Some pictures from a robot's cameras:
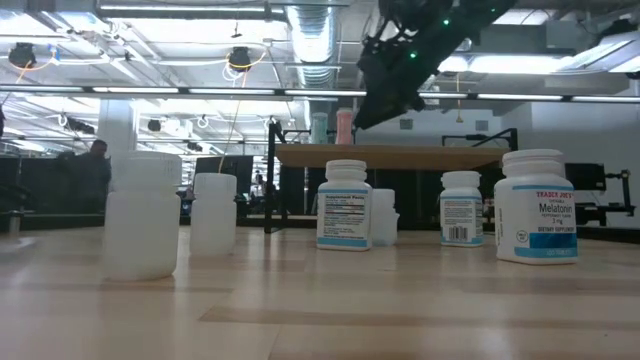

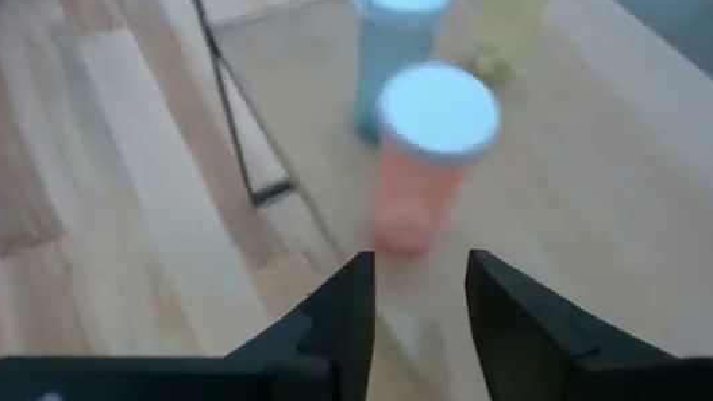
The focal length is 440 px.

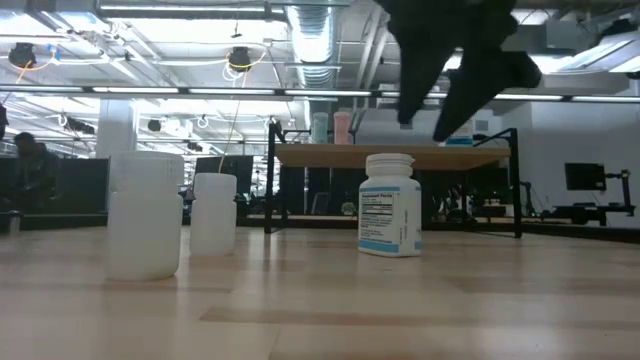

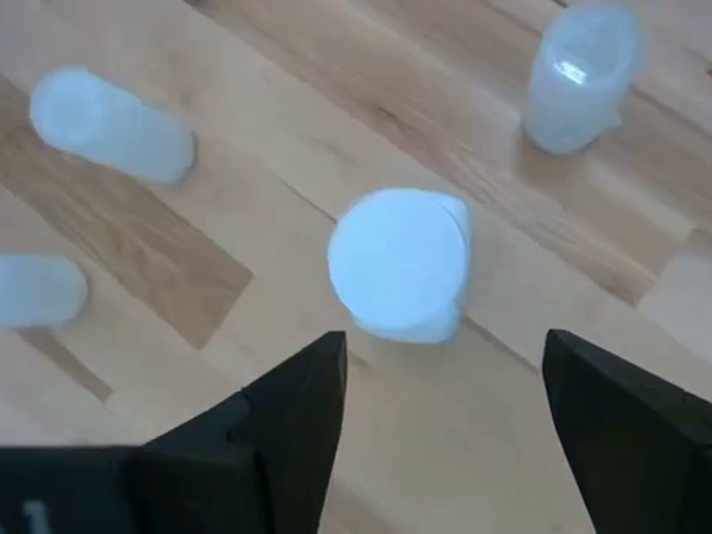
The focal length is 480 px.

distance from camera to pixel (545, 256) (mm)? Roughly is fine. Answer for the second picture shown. 148 millimetres
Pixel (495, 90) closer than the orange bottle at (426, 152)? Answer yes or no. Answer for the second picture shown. No
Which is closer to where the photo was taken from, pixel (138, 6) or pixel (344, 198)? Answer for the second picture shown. Pixel (344, 198)
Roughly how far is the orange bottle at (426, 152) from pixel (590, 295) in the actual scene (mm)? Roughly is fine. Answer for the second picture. 89 millimetres
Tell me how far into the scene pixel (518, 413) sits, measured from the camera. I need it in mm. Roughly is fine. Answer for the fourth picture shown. 200 millimetres
